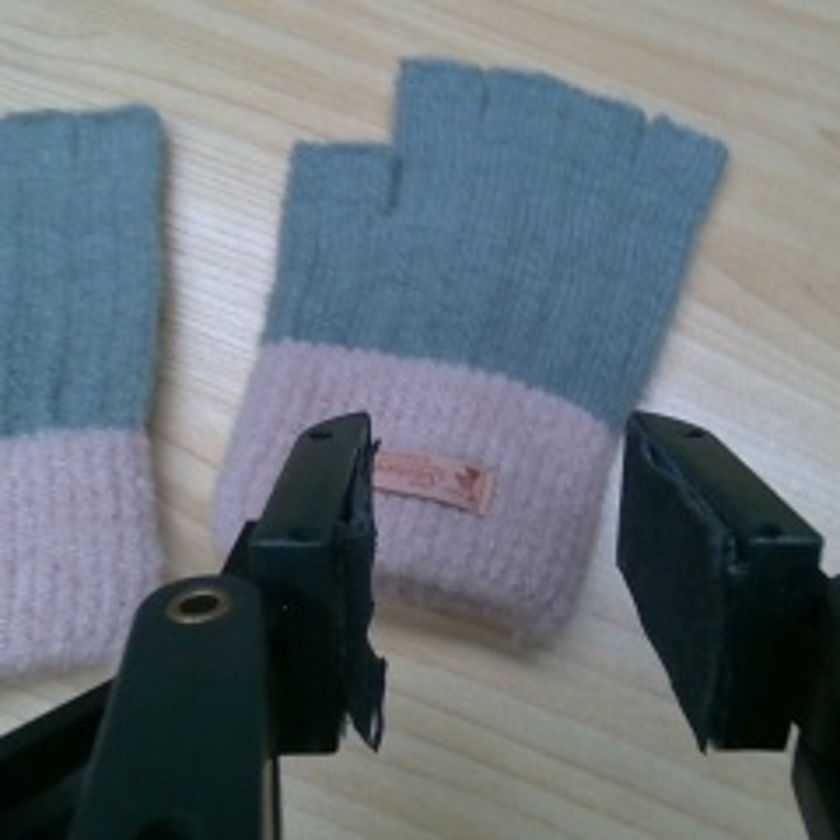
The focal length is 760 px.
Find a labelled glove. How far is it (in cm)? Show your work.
Position in the image: (481, 334)
Endpoints: (279, 274), (637, 394)
Apparent size = sqrt((637 - 279)^2 + (394 - 274)^2) = 378 px
True size ≈ 9.5 cm
Distance = focal length * true size / apparent size = 760 * 9.5 / 378 = 19.1 cm
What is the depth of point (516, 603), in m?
0.158
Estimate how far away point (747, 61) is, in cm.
23.3
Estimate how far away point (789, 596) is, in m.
0.070
